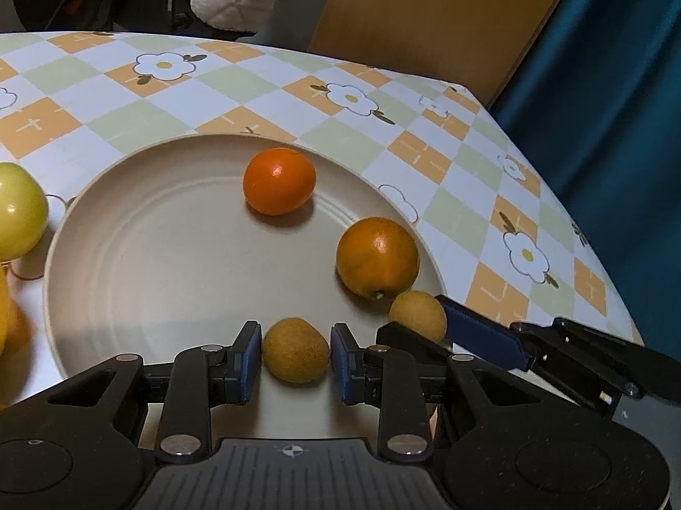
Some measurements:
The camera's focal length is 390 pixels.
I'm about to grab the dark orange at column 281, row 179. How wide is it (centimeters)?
4.0

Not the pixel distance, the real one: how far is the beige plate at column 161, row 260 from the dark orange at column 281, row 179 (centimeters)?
7.5

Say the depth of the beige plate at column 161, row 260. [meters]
0.181

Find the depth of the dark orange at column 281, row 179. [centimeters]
20.1

